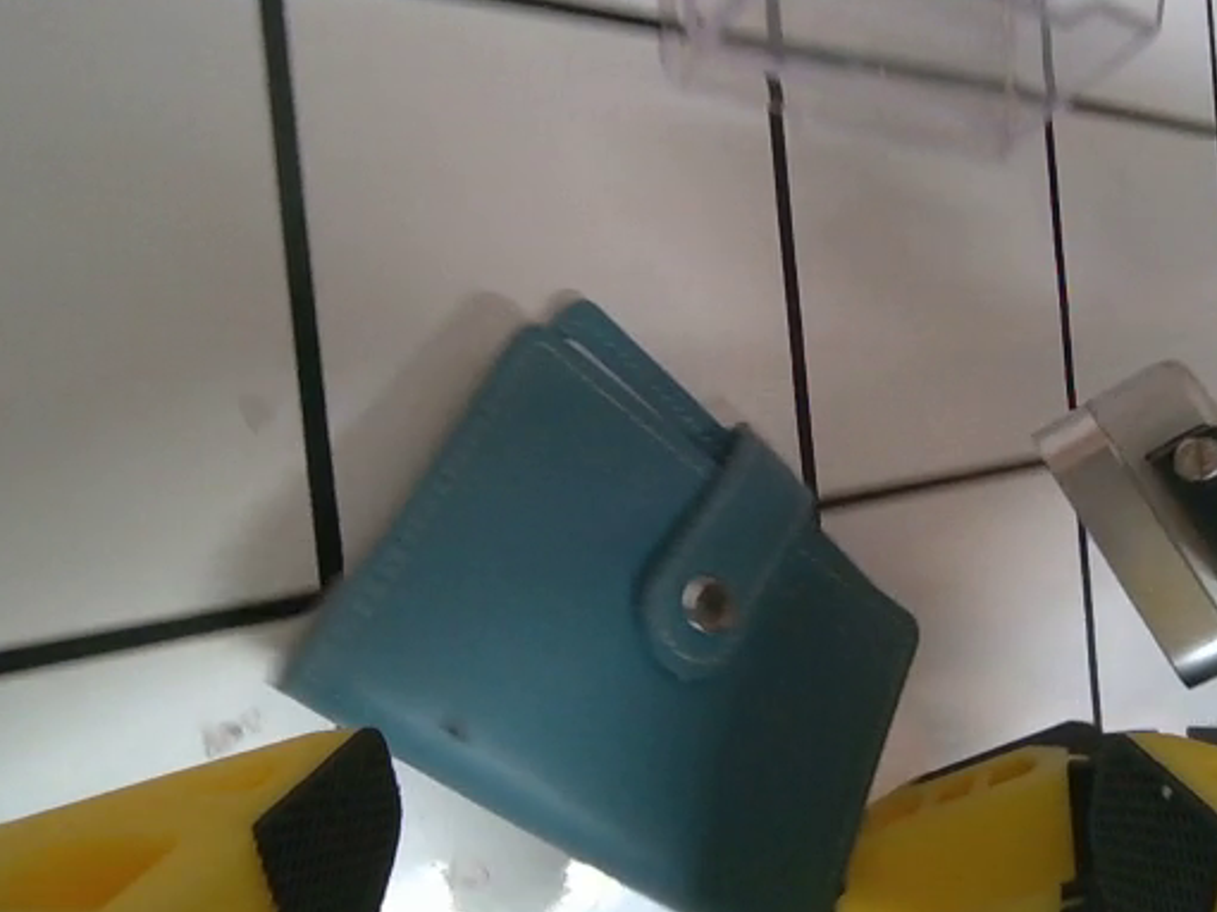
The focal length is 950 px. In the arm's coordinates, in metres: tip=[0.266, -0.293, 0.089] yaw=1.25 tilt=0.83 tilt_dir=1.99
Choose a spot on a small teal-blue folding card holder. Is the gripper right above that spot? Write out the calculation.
Small teal-blue folding card holder: at (597, 662)
Going straight down, the gripper lands at: (487, 678)
Error right in the picture ≈ 0.019 m
Error up in the picture ≈ 0.000 m
Picture right, in the arm's axes = (cos(yaw), sin(yaw)) = (cos(1.25), sin(1.25)) = (0.315, 0.949)
Picture up, in the arm's axes = (-sin(yaw), cos(yaw)) = (-0.949, 0.315)
Move = error right × picture right + error up × picture up = 0.019 × (0.315, 0.949) + 0.000 × (-0.949, 0.315) = (0.006, 0.018) m
Goal = tip + move = (0.266, -0.293) + (0.006, 0.018) = (0.272, -0.275) m
Distance to move = √(0.006² + 0.018²) = 0.019 m
Lined up (within 0.02 m)? 0.019 < 0.02, so yes
